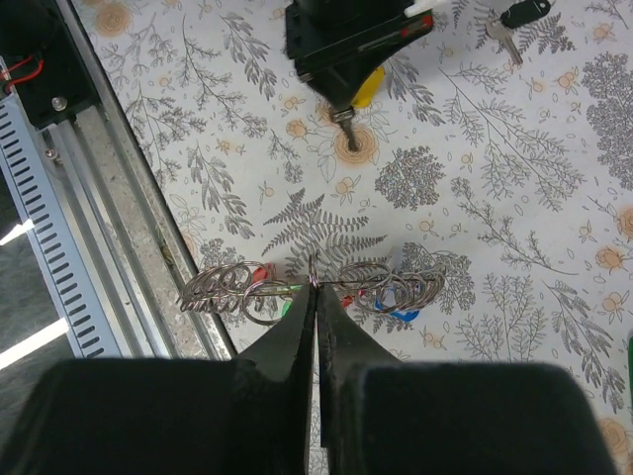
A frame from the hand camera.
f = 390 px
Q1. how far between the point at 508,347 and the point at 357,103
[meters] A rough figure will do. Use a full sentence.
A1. Going straight from the point at 508,347 to the point at 357,103 covers 0.25 meters.

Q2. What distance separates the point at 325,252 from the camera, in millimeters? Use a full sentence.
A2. The point at 325,252 lies at roughly 345 millimeters from the camera.

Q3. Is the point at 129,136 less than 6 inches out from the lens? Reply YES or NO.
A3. NO

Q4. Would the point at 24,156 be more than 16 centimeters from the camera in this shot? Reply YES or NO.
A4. YES

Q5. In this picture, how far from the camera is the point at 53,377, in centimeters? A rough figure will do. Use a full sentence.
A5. Seen from the camera, the point at 53,377 lies at a depth of 3 centimeters.

